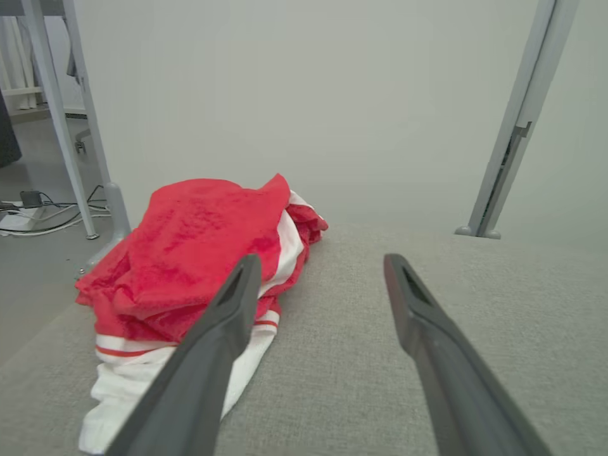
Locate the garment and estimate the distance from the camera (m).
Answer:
(193, 246), 0.235 m

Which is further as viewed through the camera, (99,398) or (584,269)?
(584,269)

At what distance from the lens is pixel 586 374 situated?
209 millimetres

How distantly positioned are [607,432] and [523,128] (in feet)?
2.124

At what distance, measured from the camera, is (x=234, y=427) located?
18.1 centimetres

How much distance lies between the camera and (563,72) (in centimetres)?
57.9

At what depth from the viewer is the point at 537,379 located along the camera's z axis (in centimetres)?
20.5

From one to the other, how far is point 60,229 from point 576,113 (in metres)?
1.573

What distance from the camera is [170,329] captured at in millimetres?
205

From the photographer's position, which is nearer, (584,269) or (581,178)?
(584,269)

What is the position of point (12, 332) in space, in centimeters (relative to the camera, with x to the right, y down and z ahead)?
(-68.6, 24.5, 73.4)

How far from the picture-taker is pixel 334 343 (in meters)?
0.235

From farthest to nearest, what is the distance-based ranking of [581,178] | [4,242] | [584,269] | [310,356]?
[4,242] → [581,178] → [584,269] → [310,356]

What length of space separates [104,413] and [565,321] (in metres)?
0.364

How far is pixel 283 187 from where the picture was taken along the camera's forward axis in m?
0.288

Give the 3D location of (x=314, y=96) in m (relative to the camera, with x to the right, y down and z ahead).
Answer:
(0.024, -0.289, 0.693)

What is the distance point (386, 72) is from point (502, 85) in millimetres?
241

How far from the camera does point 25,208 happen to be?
4.027 ft
